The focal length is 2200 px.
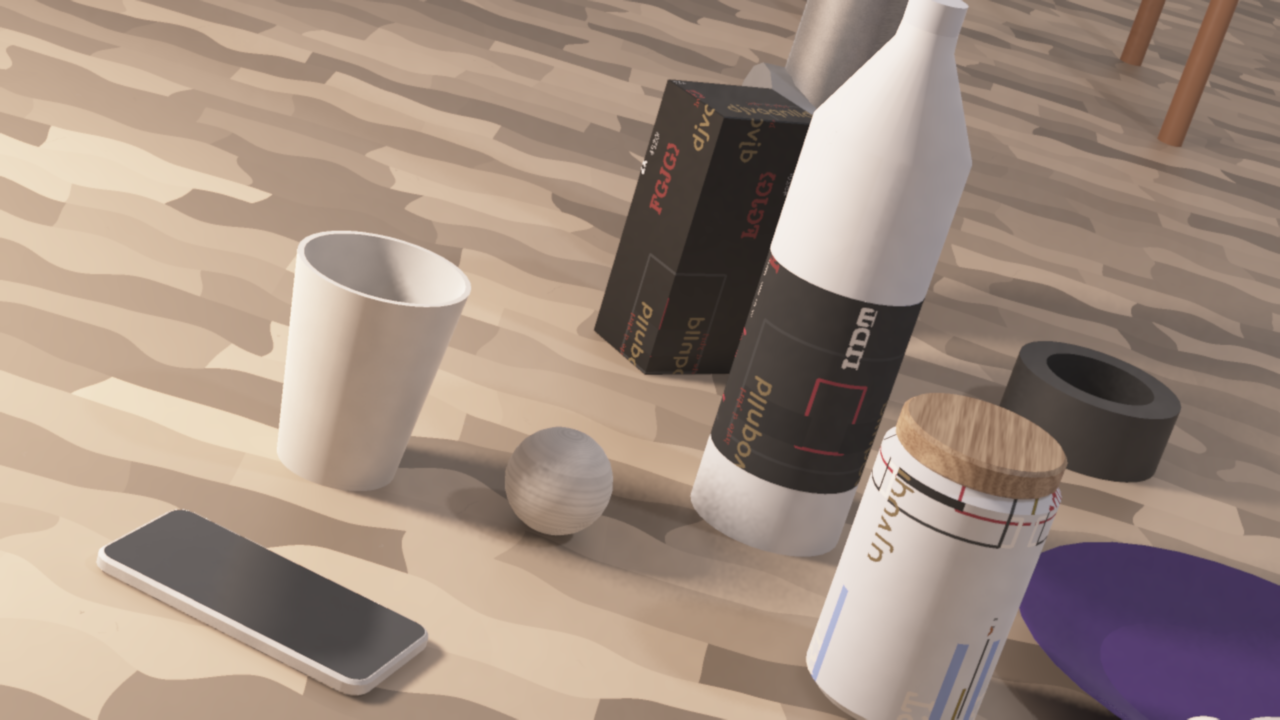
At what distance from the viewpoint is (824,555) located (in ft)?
4.035

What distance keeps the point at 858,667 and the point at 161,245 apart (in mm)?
553

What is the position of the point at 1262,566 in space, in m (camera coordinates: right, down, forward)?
(0.394, 0.131, 1.392)

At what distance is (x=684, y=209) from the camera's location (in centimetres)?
136.1

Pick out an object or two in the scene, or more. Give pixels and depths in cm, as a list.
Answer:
- box (701, 226): 136.2 cm
- jar (936, 561): 102.9 cm

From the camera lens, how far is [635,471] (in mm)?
1261

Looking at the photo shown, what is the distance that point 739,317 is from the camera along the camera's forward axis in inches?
55.78

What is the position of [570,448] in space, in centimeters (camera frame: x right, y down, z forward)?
(-3.6, 4.6, 113.4)

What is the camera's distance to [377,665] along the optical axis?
3.218 feet

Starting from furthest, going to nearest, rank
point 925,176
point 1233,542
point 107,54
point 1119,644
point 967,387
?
point 107,54, point 967,387, point 1233,542, point 1119,644, point 925,176

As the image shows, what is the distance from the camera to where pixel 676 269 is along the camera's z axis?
1.368 metres

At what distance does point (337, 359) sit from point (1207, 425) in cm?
75.8

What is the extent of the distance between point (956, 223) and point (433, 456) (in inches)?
32.04

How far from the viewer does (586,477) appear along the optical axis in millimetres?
1132

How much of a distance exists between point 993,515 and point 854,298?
7.12 inches

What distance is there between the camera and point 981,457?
1.018 m

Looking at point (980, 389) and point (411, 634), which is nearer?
point (411, 634)

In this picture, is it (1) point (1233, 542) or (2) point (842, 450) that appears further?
(1) point (1233, 542)
